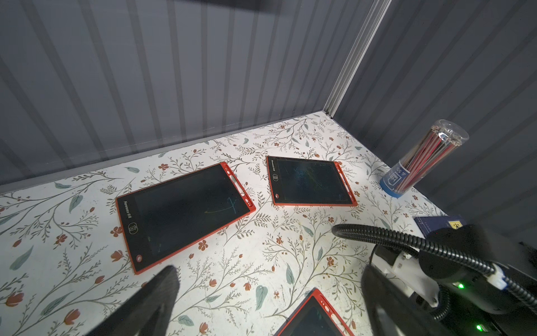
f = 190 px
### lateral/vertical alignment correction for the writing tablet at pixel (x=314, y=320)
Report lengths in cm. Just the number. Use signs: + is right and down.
7.2, 24.7

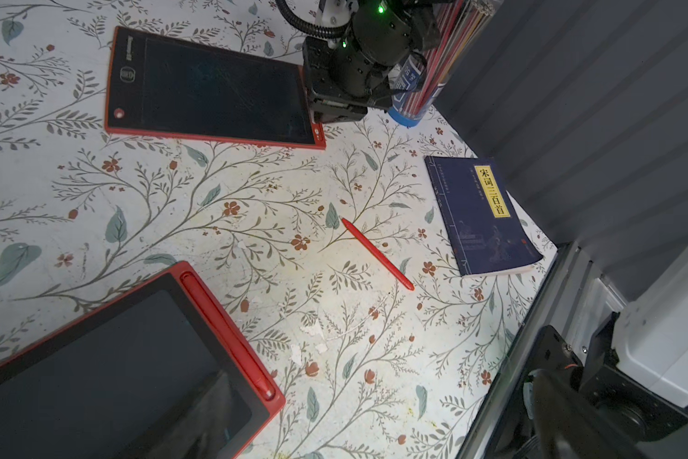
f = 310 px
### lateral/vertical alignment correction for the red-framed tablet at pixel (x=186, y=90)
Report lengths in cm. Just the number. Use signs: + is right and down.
-21.7, -4.1

